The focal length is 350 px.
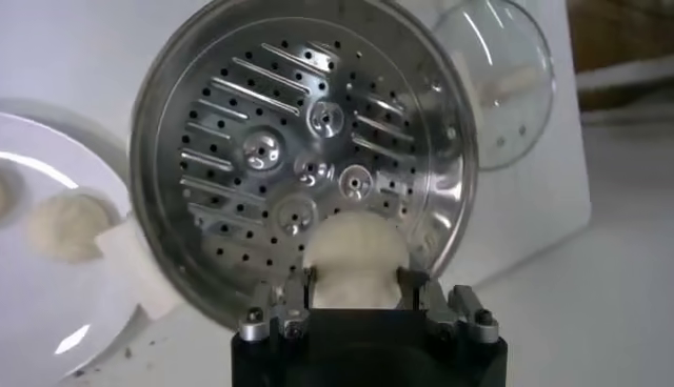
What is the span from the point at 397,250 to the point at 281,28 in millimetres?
228

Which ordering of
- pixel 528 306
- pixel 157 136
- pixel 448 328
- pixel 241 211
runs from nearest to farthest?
pixel 448 328 → pixel 157 136 → pixel 241 211 → pixel 528 306

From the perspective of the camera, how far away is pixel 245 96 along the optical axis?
31.5 centimetres

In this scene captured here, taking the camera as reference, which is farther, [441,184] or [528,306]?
[528,306]

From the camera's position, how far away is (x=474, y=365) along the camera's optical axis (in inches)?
5.25

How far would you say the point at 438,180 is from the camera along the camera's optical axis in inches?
14.75

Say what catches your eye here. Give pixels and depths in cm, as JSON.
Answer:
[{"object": "baozi", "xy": [356, 263], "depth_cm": 22.8}, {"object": "perforated tray", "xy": [299, 158], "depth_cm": 34.0}]

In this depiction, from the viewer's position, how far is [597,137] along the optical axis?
133.1 cm

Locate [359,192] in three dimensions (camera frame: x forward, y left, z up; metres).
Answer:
(0.366, -0.020, 0.002)

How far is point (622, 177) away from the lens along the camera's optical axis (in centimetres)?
94.2

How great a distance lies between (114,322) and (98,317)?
20 mm

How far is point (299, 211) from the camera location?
1.133 ft

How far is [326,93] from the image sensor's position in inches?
13.50

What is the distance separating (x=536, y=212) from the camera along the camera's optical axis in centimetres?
66.4

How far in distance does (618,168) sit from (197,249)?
3.877 ft

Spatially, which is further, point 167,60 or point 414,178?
point 414,178

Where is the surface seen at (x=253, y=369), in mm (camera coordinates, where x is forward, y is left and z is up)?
(126, 32, -64)

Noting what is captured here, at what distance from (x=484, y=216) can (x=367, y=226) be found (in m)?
0.455
